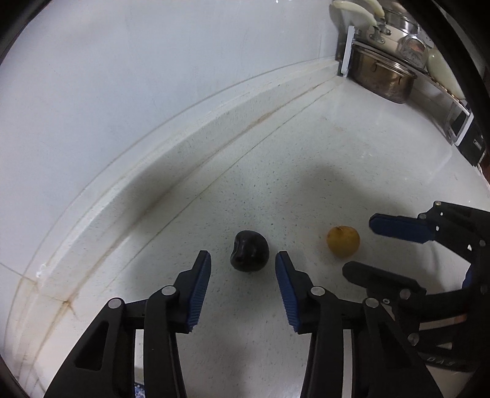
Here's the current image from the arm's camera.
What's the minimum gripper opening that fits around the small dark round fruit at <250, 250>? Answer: The small dark round fruit at <250, 250>: about 2.6cm.
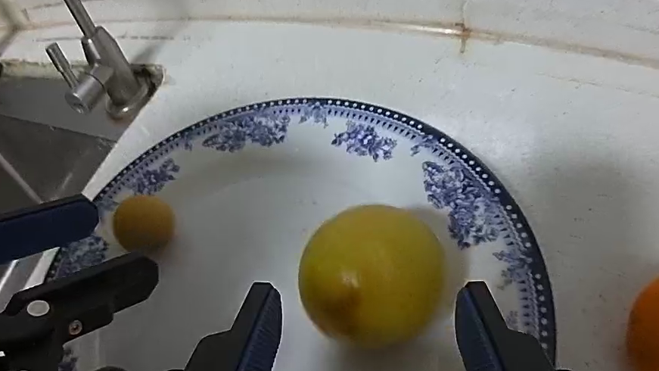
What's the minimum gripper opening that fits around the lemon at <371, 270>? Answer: The lemon at <371, 270>: about 4.4cm.
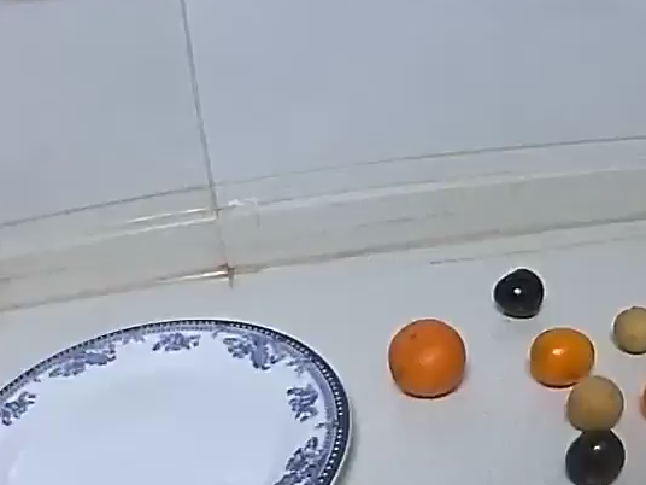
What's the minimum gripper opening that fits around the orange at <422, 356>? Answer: The orange at <422, 356>: about 3.9cm.
